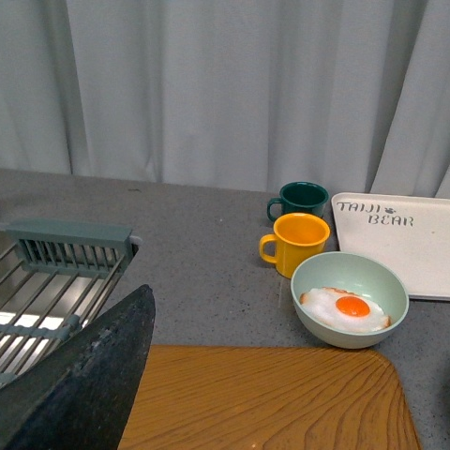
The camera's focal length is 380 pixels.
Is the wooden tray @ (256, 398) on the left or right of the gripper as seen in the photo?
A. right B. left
B. left

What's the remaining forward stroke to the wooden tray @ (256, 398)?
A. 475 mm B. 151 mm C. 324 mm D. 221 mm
B. 151 mm

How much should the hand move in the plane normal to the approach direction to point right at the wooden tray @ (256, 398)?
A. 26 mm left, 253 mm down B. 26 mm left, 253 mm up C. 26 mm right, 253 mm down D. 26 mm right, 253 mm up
A. 26 mm left, 253 mm down

